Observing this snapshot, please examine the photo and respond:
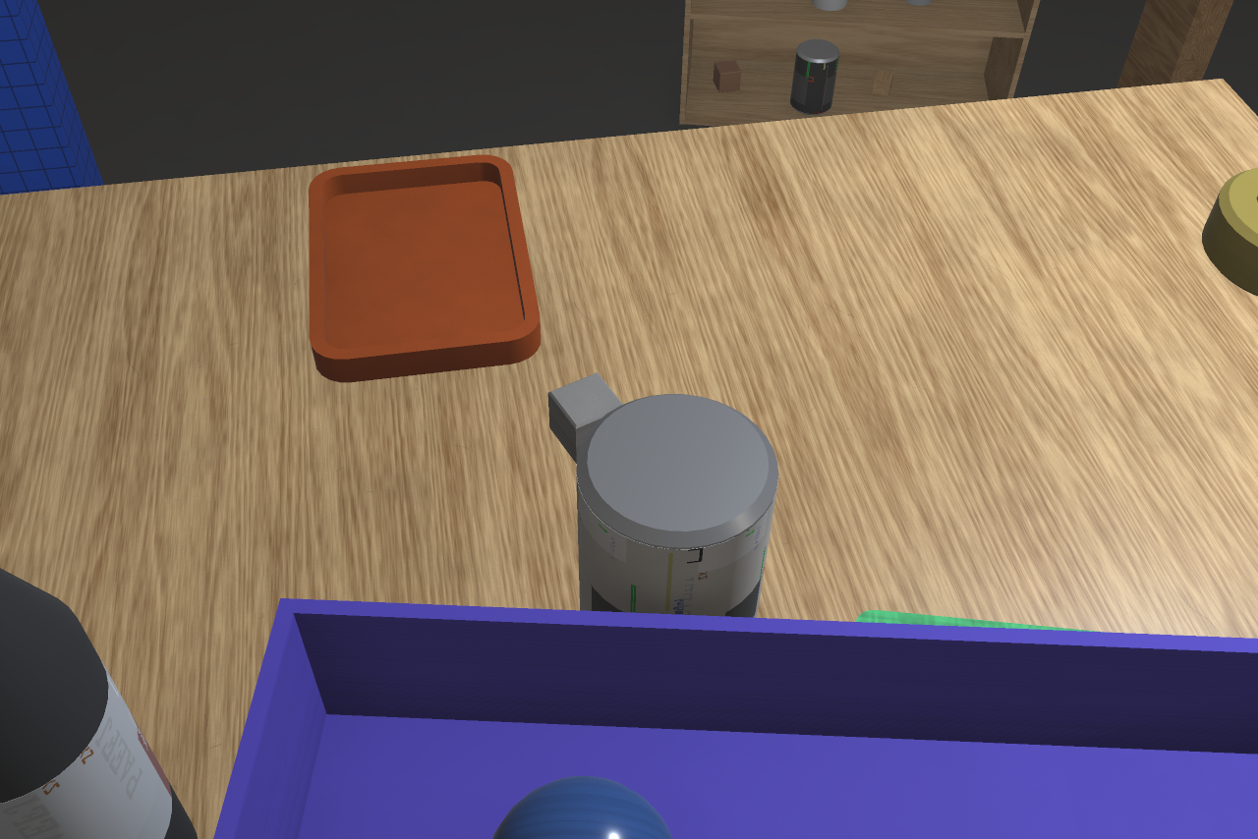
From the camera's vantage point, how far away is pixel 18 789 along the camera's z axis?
351mm

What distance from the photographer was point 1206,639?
441 mm

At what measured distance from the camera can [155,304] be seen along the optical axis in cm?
66.6

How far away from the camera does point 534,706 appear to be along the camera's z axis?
1.592 feet

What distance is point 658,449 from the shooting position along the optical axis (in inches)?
17.85

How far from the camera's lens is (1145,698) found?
462mm

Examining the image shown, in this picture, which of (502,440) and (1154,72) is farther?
(1154,72)

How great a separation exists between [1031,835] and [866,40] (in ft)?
6.556

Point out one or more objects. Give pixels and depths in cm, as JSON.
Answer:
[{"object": "block", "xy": [579, 410], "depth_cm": 58.0}]

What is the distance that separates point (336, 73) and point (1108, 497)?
6.468ft

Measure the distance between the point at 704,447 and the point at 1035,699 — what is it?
158mm

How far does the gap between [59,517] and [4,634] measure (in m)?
0.254

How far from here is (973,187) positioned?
2.450 feet

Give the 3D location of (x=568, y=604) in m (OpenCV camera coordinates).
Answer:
(-0.026, 0.081, 0.538)

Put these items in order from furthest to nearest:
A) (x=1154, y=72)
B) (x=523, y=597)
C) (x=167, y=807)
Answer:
(x=1154, y=72) → (x=523, y=597) → (x=167, y=807)

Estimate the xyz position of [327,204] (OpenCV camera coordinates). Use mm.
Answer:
(-176, -125, 722)

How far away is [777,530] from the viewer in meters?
0.568

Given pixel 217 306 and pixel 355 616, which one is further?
pixel 217 306
